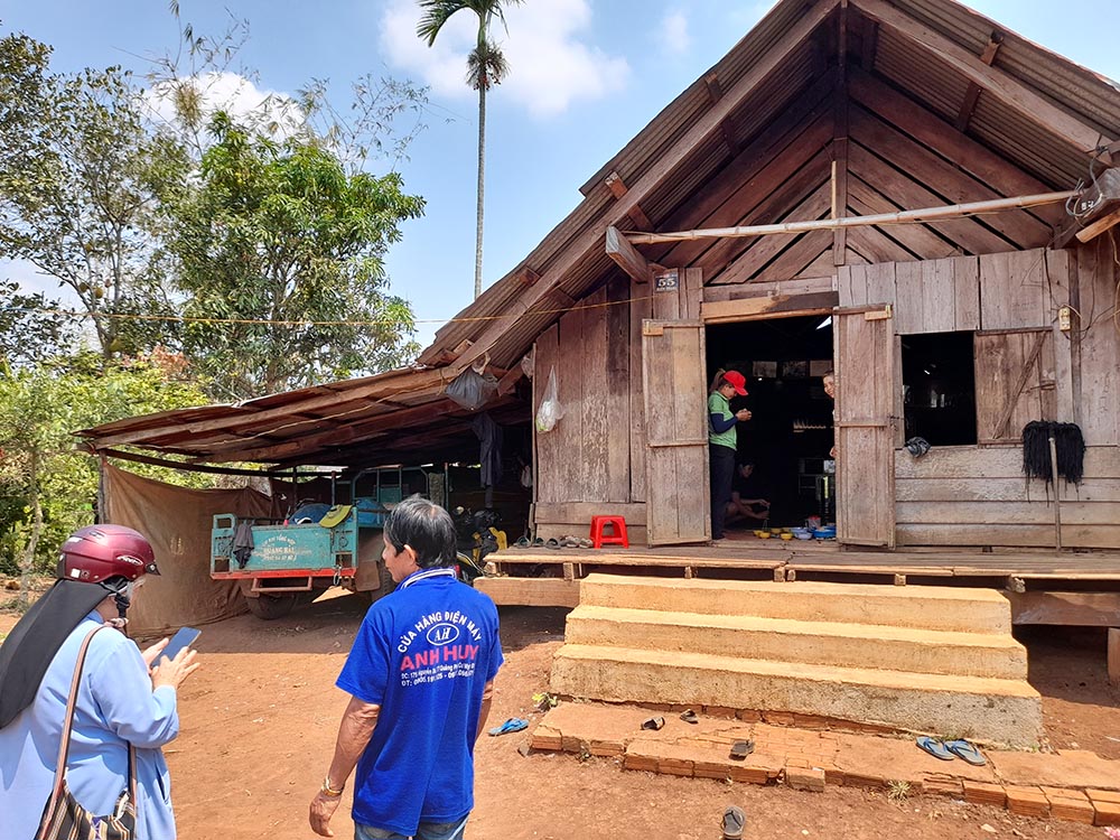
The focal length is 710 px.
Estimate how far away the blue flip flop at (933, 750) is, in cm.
442.2
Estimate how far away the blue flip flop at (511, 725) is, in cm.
541.4
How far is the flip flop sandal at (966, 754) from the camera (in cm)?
434.4
